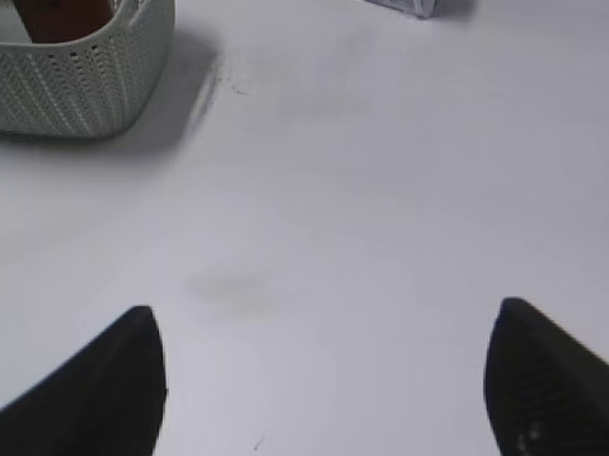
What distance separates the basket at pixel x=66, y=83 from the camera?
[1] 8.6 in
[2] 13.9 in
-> [2]
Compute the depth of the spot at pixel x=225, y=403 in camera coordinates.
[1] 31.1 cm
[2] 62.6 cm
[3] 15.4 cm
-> [1]
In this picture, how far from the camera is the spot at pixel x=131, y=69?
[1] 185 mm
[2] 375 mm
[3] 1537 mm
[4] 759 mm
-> [2]
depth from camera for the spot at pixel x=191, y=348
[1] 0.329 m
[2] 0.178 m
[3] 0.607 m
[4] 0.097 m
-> [1]
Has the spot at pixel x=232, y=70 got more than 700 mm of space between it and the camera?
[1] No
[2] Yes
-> [1]
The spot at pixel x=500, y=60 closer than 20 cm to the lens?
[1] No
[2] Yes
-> [1]
